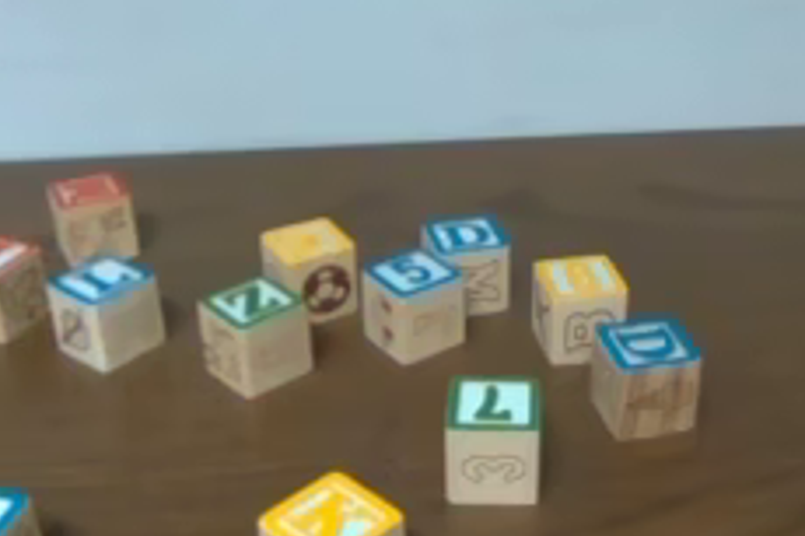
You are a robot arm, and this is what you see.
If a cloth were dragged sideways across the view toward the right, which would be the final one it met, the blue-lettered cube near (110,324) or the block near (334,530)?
the block
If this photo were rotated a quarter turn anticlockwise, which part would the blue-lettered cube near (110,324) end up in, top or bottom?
bottom
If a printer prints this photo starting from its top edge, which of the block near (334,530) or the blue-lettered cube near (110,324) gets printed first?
the blue-lettered cube
